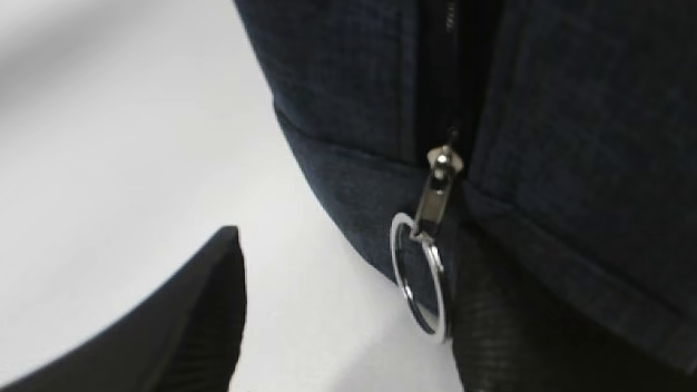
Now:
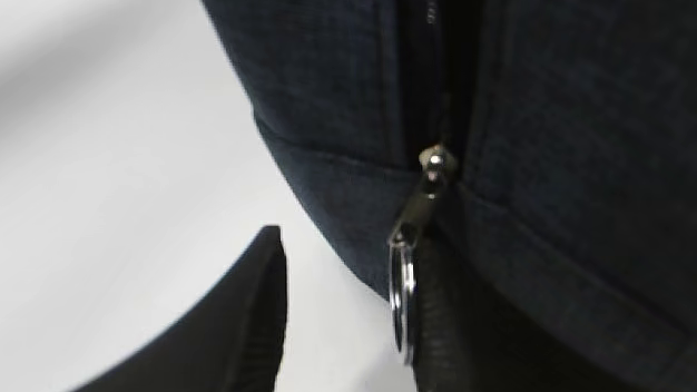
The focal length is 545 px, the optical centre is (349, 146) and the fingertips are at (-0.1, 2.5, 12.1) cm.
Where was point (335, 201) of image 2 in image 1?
[346, 190]
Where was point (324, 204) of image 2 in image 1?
[335, 192]
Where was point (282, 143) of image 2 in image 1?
[299, 135]
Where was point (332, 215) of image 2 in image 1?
[342, 203]
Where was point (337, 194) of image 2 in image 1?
[348, 184]
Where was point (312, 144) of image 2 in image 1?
[327, 137]
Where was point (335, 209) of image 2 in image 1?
[345, 198]
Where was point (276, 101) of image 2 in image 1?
[298, 97]
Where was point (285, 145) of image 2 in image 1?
[302, 137]
